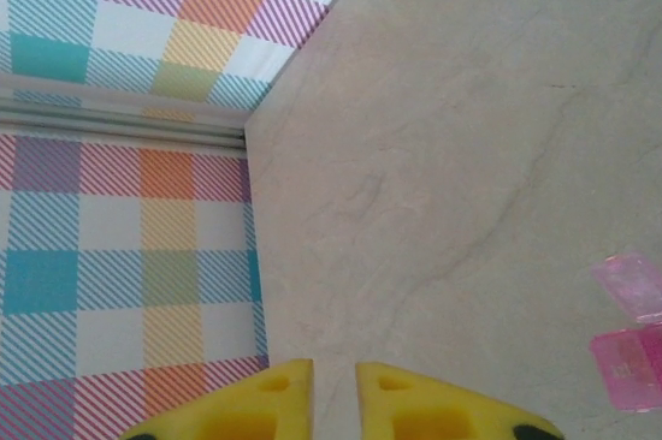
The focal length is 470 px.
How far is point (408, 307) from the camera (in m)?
0.433
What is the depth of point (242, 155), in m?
0.868
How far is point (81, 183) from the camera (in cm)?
71.3
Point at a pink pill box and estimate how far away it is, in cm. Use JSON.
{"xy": [651, 366], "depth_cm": 24.5}
